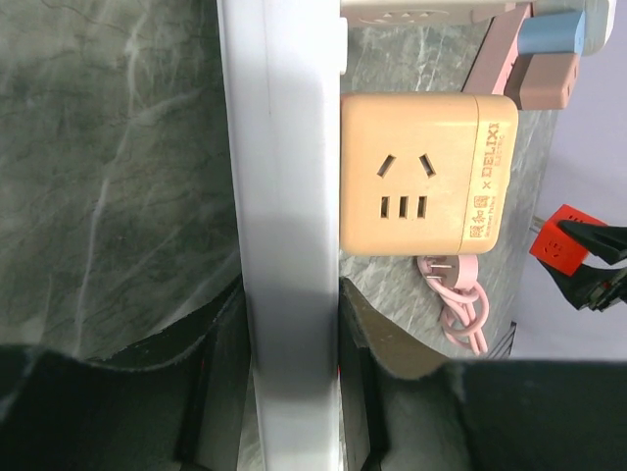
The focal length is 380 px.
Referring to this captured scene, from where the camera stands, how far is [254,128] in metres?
0.101

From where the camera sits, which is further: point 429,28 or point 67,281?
point 429,28

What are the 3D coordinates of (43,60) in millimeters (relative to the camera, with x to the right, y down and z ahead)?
(-77, -51, 108)

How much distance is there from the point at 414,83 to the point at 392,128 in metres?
0.168

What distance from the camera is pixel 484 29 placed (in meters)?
0.331

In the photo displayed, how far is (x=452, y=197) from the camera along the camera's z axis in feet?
0.420

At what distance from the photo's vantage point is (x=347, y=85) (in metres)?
0.211

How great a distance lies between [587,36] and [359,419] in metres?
0.384

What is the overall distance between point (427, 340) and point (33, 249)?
368 millimetres

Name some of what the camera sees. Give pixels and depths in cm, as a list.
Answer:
- red cube (558, 237): 48.4 cm
- orange cube (421, 171): 12.5 cm
- strip (284, 197): 10.7 cm

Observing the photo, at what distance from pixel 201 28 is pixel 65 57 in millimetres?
49

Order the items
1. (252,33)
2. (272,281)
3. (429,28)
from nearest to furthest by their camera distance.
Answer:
(252,33), (272,281), (429,28)

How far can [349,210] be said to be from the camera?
0.128 m

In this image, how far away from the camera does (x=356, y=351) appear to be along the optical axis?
82 millimetres

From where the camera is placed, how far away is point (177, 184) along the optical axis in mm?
149

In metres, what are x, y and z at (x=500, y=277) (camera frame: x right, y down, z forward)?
(0.289, 0.060, 0.586)

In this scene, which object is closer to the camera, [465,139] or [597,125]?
[465,139]

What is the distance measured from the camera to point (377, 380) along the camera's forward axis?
0.188 feet
